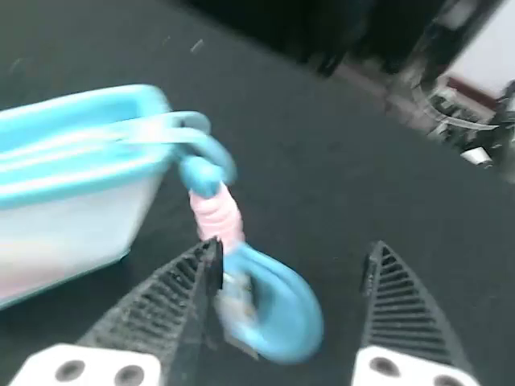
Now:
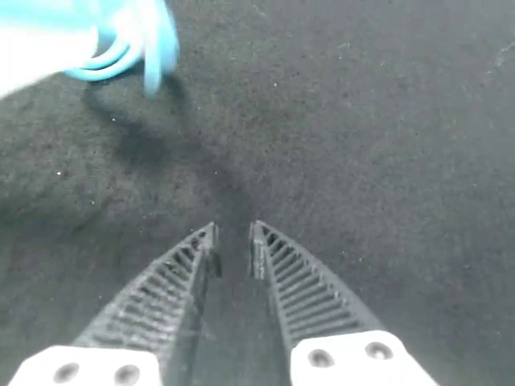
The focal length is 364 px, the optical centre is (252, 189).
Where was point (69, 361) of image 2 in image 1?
on the gripper
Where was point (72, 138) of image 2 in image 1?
[189, 228]
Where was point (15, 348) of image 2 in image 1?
hidden
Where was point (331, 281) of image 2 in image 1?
on the gripper
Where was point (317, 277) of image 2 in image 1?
on the gripper
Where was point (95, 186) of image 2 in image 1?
hidden
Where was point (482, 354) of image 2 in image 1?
out of view
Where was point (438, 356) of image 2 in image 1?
out of view
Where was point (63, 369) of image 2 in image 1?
on the gripper
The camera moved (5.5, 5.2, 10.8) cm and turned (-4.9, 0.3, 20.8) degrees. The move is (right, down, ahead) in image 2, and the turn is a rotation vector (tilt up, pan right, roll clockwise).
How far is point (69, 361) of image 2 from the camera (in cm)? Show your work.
In image 1: it moves with the camera, so can't triangulate
Depth ≈ 7.2 cm
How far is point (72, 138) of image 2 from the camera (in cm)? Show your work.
In image 1: (189, 228)
Lens distortion: small
Corrected for the turn = (189, 228) rotated by (4.9, -0.3, -20.8) degrees = (200, 217)
Disparity in x = 200 - 72 = 128 px
Pixels from centre = 200 - 252 = -52 px
Depth = (focal length * move right - pixels from centre * move ahead) / disparity = (364 * 5.5 - (-52) * 10.8) / 128 = (2002 - (-561.6)) / 128 = 2563.6 / 128 = 20.0 cm
